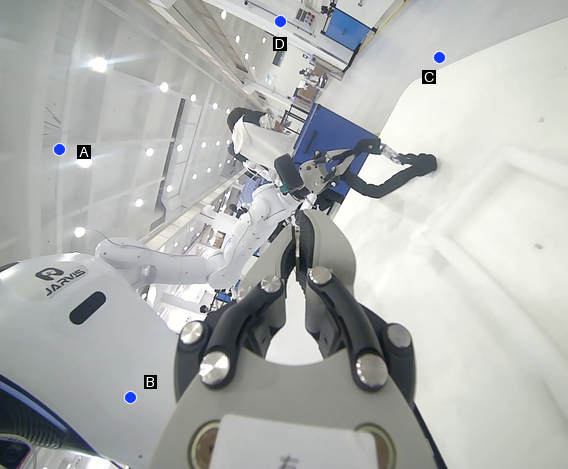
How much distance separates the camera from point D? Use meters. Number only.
4.10

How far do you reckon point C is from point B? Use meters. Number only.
2.66

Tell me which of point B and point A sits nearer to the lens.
point B

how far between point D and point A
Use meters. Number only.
4.71

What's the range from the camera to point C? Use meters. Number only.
1.70

